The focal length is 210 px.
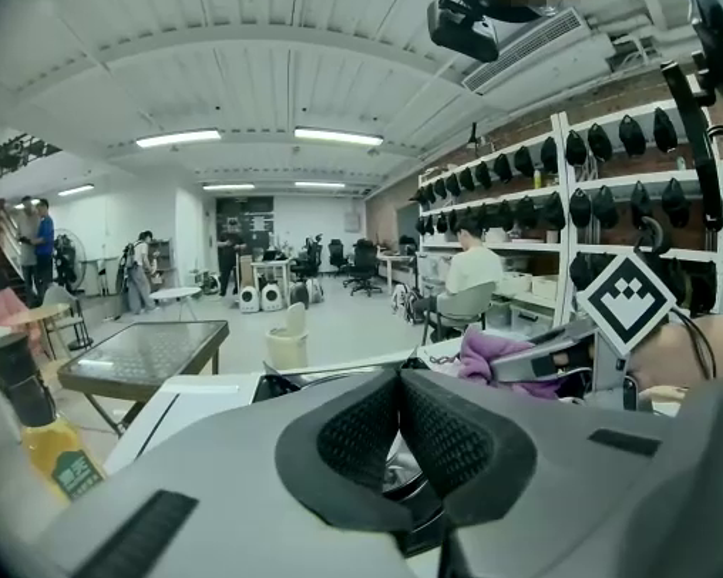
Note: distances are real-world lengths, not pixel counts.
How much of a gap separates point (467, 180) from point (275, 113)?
8.957 feet

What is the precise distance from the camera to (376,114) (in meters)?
2.513

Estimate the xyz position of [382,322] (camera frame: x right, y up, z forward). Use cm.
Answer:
(26.7, -44.6, 284.1)

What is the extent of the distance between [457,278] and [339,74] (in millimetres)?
2460

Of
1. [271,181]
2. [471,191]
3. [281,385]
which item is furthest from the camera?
[271,181]

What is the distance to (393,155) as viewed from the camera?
375.8cm

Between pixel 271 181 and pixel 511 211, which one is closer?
pixel 511 211

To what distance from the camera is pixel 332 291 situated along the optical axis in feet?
15.452

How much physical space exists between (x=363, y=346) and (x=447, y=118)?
336.4 centimetres

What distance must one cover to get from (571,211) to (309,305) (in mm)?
3648

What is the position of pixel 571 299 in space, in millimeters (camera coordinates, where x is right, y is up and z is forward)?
(1481, -117, 1118)

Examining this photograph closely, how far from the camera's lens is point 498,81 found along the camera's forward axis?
1.255 m

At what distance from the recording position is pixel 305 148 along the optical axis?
138.14 inches

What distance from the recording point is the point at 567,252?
108.8 centimetres

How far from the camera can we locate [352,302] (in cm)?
385.1

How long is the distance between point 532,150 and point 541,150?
224 millimetres

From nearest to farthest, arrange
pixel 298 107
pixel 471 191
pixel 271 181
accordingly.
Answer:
pixel 471 191
pixel 298 107
pixel 271 181

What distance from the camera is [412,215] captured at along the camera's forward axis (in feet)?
12.356

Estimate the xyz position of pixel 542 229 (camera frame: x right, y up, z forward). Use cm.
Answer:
(169.5, 53.0, 154.5)

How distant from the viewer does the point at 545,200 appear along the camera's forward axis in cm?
120.8

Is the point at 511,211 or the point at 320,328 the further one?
the point at 320,328

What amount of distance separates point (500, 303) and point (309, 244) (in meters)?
4.008

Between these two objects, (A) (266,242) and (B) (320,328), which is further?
(A) (266,242)
